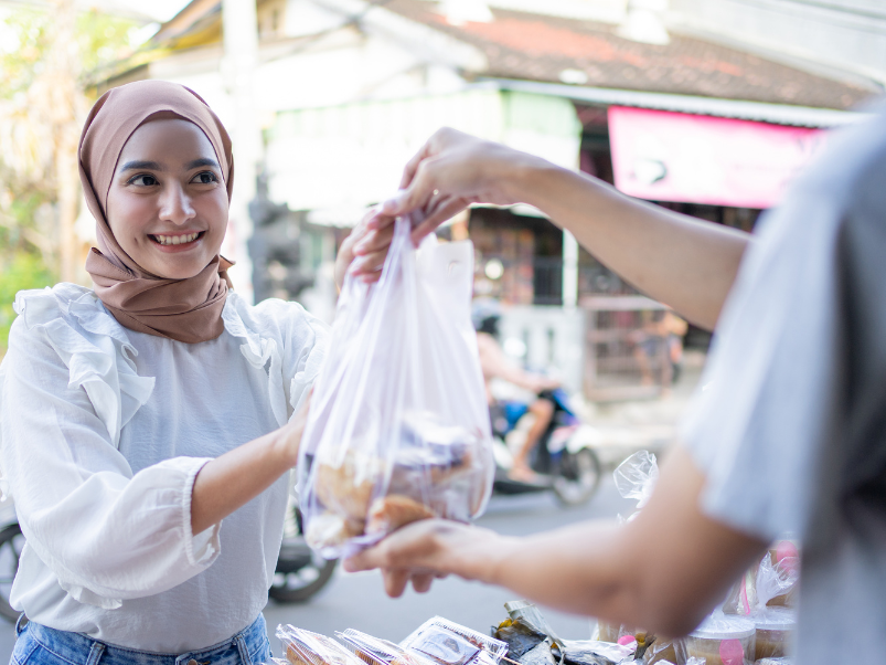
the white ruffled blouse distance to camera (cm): 134
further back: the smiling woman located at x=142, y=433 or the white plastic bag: smiling woman
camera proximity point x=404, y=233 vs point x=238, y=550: point x=404, y=233
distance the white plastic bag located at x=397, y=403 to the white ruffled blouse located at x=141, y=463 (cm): 40
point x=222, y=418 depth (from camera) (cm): 142
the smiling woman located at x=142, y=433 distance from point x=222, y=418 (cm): 11
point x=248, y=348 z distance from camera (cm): 145
